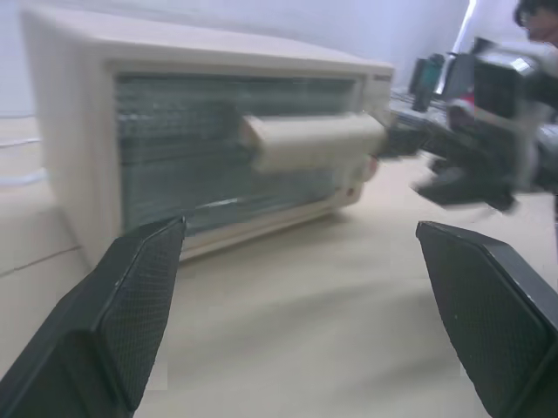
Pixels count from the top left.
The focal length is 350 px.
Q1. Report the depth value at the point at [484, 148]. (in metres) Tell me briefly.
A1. The point at [484, 148] sits 0.258 metres from the camera.

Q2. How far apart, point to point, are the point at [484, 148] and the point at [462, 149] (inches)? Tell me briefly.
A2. The point at [484, 148] and the point at [462, 149] are 0.6 inches apart.

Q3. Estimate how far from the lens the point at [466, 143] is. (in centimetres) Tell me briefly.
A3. From where the picture was taken, the point at [466, 143] is about 26.4 centimetres away.

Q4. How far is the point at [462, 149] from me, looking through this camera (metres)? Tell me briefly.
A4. Measured from the camera, the point at [462, 149] is 0.266 metres away.

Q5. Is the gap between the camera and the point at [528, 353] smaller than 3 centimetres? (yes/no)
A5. no

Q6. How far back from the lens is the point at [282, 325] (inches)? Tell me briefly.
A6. Seen from the camera, the point at [282, 325] lies at a depth of 10.5 inches.

